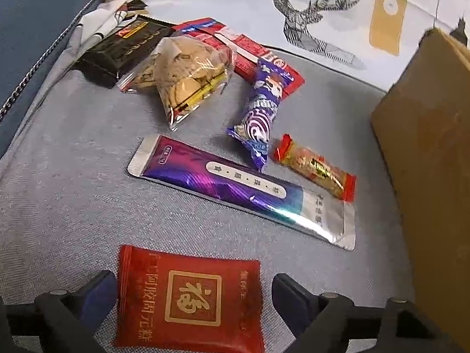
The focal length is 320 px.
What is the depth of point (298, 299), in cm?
11.1
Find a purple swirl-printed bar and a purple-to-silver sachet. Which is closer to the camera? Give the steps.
Purple swirl-printed bar: pixel (262, 108), depth: about 23.2 cm
Purple-to-silver sachet: pixel (241, 190), depth: about 20.2 cm
Depths: 20.2 < 23.2
Closer to the camera: purple-to-silver sachet
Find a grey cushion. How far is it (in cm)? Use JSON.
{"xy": [44, 182], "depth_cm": 18.9}
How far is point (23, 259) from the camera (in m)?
0.16
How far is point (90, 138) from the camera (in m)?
0.22
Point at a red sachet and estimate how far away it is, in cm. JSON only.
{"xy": [190, 307], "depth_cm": 15.3}
